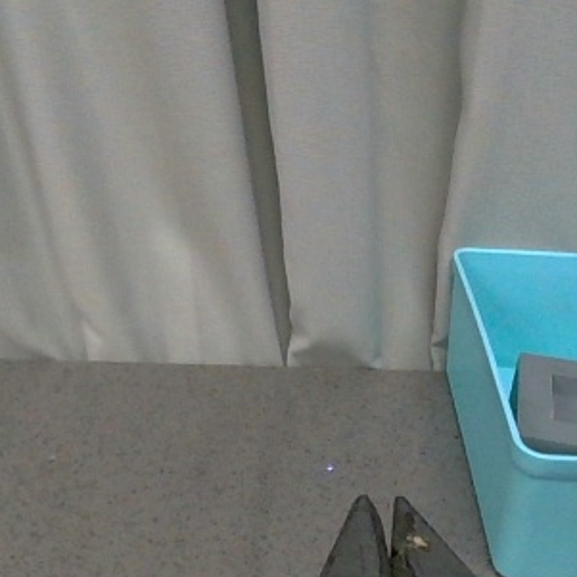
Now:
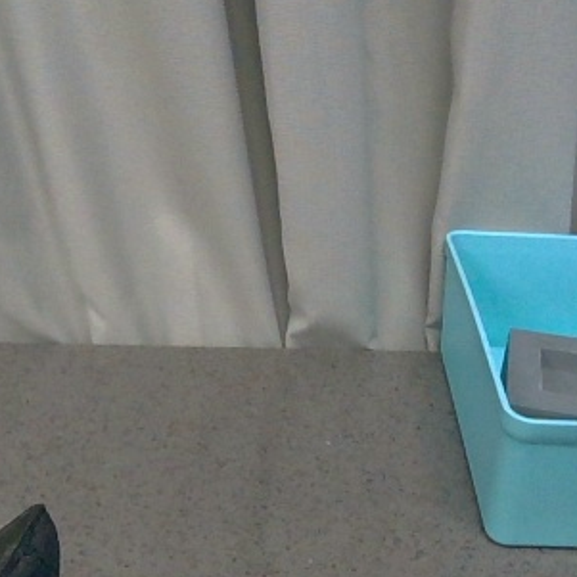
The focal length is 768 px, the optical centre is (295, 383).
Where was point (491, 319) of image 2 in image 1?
[500, 340]
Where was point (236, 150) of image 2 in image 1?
[237, 164]
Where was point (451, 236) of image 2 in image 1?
[459, 254]
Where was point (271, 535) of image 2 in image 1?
[270, 568]
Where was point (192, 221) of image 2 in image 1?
[191, 236]
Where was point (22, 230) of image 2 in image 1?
[15, 245]
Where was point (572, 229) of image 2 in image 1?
out of view
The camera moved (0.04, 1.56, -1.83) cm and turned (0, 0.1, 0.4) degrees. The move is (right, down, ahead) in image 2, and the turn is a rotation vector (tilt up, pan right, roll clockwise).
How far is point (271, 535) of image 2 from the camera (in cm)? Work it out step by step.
Same point in image 1: (270, 568)
Lens distortion: small
With the camera's turn undone = (270, 568) rotated by (0, -0.1, -0.4) degrees = (270, 568)
Shift in y = 568 - 535 = 33 px
Pixels from centre = 568 - 383 = 185 px
Depth = (focal length · move down - pixels from centre · move ahead) / shift = (768 · 1.56 - 185 · (-1.83)) / 33 = (1198.08 - (-338.55)) / 33 = 1536.63 / 33 = 46.6 cm
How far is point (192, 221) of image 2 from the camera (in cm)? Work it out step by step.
Same point in image 1: (191, 236)
Lens distortion: small
With the camera's turn undone = (191, 236) rotated by (0, -0.1, -0.4) degrees = (189, 237)
Shift in y = 237 - 221 = 16 px
Pixels from centre = 237 - 383 = -146 px
Depth = (focal length · move down - pixels from centre · move ahead) / shift = (768 · 1.56 - (-146) · (-1.83)) / 16 = (1198.08 - 267.18) / 16 = 930.9 / 16 = 58.2 cm
